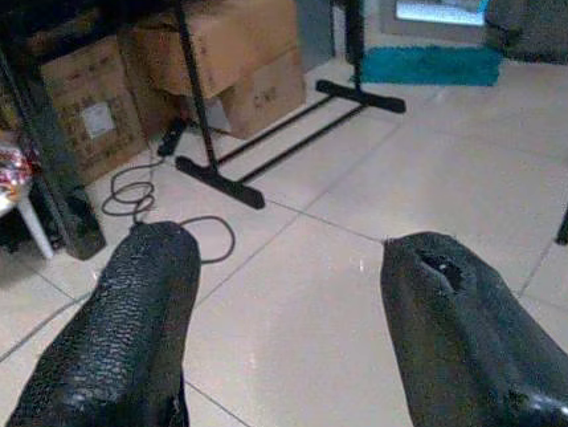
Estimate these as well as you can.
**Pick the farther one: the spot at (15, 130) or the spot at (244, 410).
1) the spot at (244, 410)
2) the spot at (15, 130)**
2

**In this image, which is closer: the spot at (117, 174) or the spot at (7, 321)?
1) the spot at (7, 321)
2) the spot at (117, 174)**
1

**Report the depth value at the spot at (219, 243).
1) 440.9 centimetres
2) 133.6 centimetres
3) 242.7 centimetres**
2

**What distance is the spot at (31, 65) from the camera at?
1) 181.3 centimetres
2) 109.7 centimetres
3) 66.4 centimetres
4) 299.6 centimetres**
2

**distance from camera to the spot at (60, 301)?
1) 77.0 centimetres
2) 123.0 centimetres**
2

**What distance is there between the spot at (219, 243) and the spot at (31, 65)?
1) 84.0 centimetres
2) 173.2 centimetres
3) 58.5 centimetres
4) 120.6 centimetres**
3

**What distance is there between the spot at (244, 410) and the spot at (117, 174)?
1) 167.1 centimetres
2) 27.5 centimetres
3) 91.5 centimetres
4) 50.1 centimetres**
3

